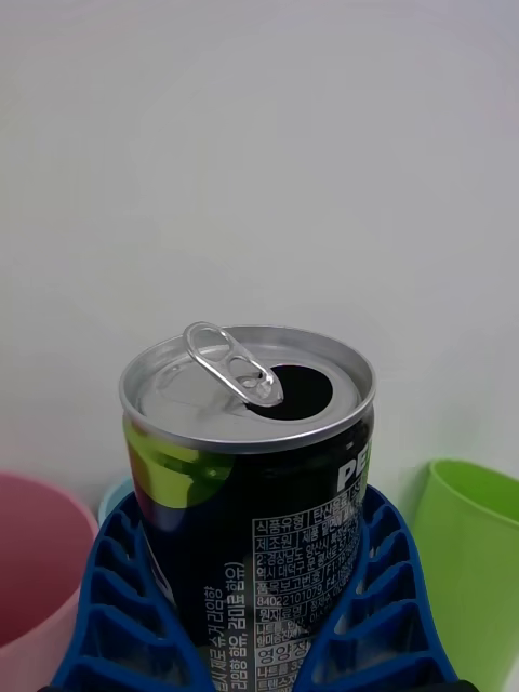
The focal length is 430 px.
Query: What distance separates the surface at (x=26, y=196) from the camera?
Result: Roughly 28.7 centimetres
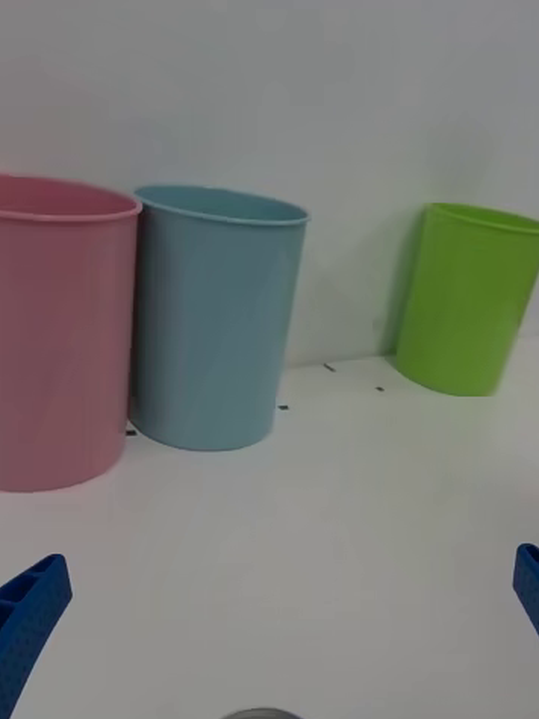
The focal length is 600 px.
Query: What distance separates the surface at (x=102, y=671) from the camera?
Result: Roughly 33.8 centimetres
